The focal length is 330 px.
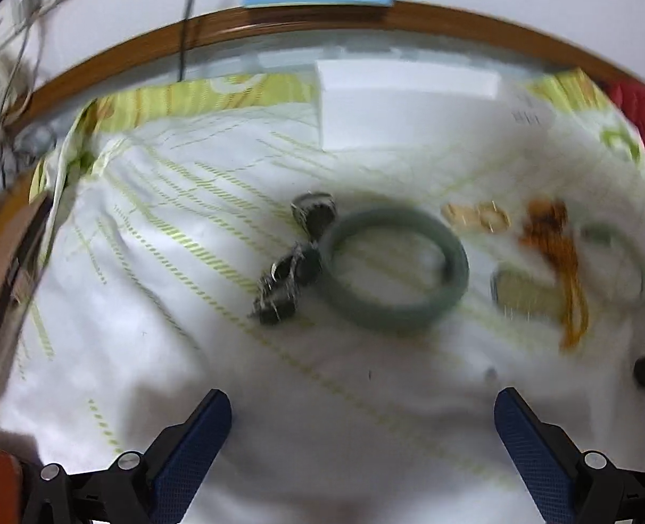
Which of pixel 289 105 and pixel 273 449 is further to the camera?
pixel 289 105

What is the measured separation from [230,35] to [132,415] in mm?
359

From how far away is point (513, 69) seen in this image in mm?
325

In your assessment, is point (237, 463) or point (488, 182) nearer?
point (237, 463)

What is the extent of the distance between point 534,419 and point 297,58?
38.3 cm

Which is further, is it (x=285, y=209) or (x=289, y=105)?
(x=289, y=105)

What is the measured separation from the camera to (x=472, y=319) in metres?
0.141

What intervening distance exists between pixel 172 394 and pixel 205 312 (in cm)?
4.3

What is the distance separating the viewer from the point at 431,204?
0.206m

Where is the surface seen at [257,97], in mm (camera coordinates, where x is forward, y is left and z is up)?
(323, 75, 182)

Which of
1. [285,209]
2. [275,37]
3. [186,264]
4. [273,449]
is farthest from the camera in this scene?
[275,37]

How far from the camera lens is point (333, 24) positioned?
0.265 metres

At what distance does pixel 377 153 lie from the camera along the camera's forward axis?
0.731ft

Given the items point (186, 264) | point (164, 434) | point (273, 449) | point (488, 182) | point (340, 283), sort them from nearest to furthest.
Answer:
point (164, 434) < point (273, 449) < point (340, 283) < point (186, 264) < point (488, 182)

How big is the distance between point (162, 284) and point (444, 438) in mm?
152

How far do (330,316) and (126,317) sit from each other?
10.3 cm

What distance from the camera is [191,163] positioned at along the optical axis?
0.247 metres

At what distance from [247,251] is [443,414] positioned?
0.410 feet

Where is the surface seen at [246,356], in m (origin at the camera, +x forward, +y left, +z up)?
(0.130, 0.032, -0.038)

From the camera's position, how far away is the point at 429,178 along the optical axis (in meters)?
0.231

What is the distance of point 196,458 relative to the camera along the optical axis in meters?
0.079

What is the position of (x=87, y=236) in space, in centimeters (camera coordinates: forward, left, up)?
(18.5, 16.5, 2.3)

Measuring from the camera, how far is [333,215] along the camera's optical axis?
0.183 meters
